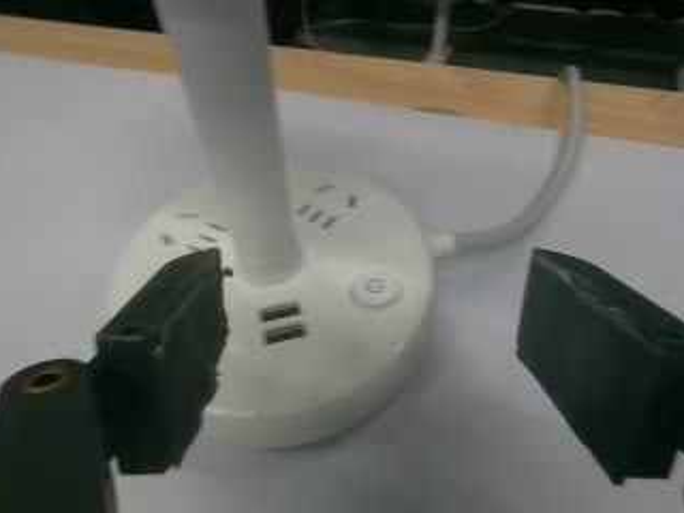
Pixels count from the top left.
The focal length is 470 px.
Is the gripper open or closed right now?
Open
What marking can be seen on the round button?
A power symbol
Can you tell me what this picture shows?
A white round base with power sockets, two USB ports, a button and an upright post sits on a white surface between two dark gripper jaws.
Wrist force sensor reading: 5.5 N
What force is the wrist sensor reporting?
The wrist force sensor is reporting 5.5 N.
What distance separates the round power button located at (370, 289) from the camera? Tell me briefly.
Depth: 15.7 centimeters.
